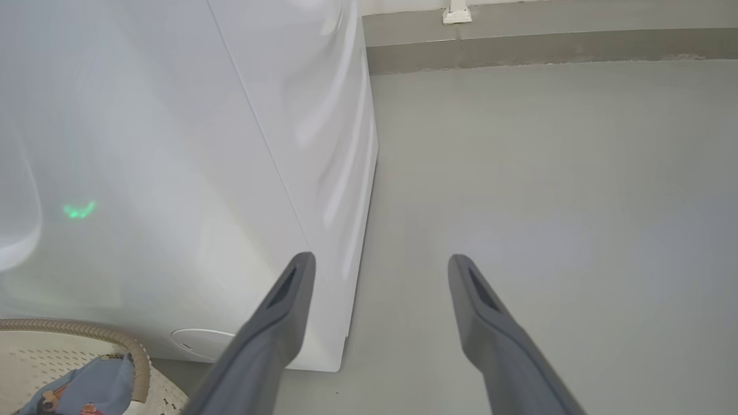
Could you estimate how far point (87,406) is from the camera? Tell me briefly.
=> Along the camera's viewing axis, point (87,406) is 27.7 centimetres out.
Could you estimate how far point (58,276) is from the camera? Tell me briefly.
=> Along the camera's viewing axis, point (58,276) is 24.4 centimetres out.
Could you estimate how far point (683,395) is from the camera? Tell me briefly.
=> Along the camera's viewing axis, point (683,395) is 29.4 centimetres out.
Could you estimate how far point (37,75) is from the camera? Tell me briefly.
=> Along the camera's viewing axis, point (37,75) is 12.0 centimetres out.
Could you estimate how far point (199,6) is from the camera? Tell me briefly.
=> Along the camera's viewing axis, point (199,6) is 13.9 centimetres out.
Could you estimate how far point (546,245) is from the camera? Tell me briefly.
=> Along the camera's viewing axis, point (546,245) is 43.3 centimetres out.
